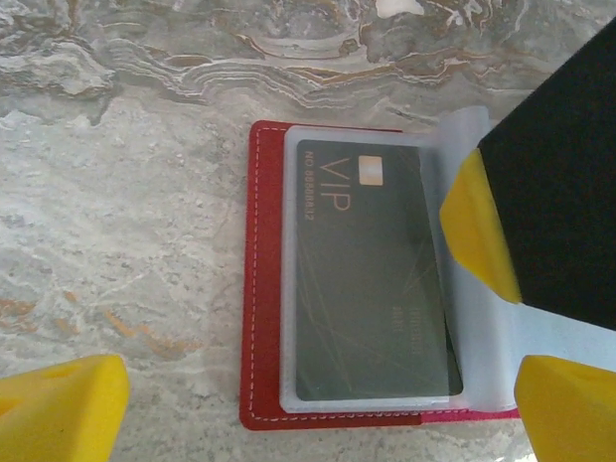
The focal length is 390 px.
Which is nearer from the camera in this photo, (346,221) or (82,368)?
(82,368)

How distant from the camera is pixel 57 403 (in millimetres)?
71

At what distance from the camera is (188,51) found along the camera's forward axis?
154mm

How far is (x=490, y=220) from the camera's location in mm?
84

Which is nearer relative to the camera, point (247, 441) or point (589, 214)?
point (589, 214)

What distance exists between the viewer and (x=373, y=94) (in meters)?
0.158

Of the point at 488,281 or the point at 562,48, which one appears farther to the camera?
the point at 562,48

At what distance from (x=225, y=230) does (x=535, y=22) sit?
16.9 centimetres

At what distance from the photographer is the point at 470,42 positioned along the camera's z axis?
0.169m

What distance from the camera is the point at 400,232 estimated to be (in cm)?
13.3

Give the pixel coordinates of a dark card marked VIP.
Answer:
(376, 280)

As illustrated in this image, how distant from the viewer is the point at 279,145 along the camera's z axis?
141mm

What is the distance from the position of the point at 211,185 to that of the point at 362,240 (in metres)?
0.058

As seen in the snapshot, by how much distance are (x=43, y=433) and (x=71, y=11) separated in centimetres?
15.6

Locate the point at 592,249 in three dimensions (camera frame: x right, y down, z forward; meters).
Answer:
(0.052, 0.003, 0.069)

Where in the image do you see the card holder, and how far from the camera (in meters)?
[263,280], 0.130 meters

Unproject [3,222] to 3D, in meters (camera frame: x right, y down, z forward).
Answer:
(-0.102, -0.003, 0.132)

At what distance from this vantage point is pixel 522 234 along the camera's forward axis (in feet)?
0.261

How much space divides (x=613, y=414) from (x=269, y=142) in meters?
0.119
